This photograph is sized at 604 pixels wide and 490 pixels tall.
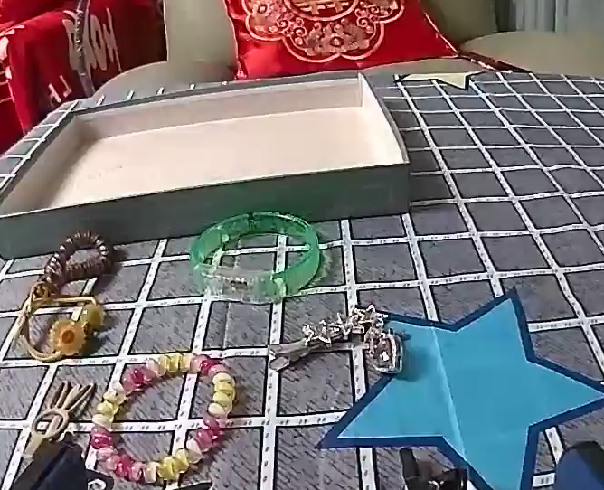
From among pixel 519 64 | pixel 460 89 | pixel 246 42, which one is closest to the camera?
pixel 460 89

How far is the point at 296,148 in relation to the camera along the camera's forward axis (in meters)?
0.449

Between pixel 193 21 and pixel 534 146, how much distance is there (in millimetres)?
967

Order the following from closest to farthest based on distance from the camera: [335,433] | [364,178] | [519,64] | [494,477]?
[494,477]
[335,433]
[364,178]
[519,64]

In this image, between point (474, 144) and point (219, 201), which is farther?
point (474, 144)

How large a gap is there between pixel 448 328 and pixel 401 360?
3.7 centimetres

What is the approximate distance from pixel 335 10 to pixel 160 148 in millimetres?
655

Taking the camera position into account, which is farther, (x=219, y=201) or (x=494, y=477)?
(x=219, y=201)

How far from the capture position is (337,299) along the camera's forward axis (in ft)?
0.949

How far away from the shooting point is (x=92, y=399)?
245 mm

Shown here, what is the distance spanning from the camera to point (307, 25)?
98.2 centimetres

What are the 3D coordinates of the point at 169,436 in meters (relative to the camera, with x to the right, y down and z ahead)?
(-0.057, 0.081, 0.224)

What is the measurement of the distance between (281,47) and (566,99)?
58.3cm

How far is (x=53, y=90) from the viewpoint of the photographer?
96.1cm

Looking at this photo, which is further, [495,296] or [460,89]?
[460,89]

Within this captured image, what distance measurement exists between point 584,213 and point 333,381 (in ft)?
0.716

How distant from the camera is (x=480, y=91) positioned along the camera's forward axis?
0.553m

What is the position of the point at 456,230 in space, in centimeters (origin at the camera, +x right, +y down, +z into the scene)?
(9.5, -1.0, 33.4)

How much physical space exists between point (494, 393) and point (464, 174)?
208mm

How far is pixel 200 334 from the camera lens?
0.277 m

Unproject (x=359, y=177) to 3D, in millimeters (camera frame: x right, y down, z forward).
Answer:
(35, -41, 338)

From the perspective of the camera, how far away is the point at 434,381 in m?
0.236

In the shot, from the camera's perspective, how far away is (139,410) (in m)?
0.237
